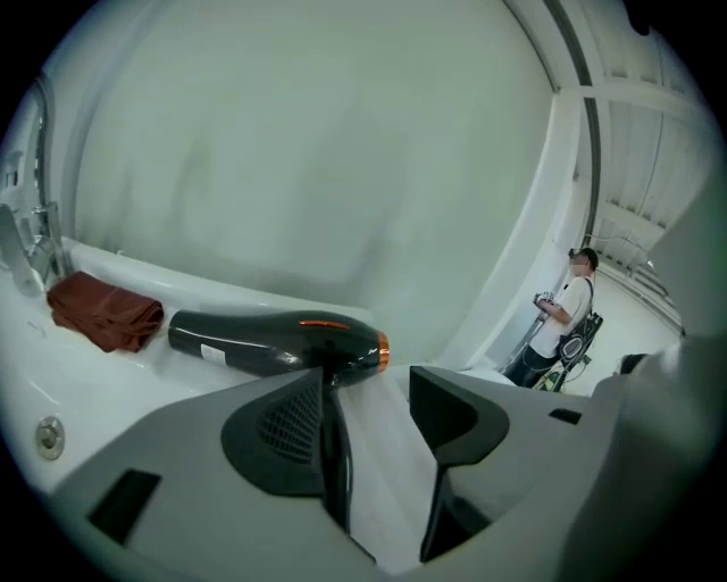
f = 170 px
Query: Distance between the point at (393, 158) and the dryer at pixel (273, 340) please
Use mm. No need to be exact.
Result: The distance is about 445 mm.
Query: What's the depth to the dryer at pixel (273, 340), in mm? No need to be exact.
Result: I'd estimate 151 mm.
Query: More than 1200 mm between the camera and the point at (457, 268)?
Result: No.
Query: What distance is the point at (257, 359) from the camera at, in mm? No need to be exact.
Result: 143 mm, roughly.
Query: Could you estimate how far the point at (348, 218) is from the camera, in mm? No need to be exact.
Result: 385 mm, roughly.
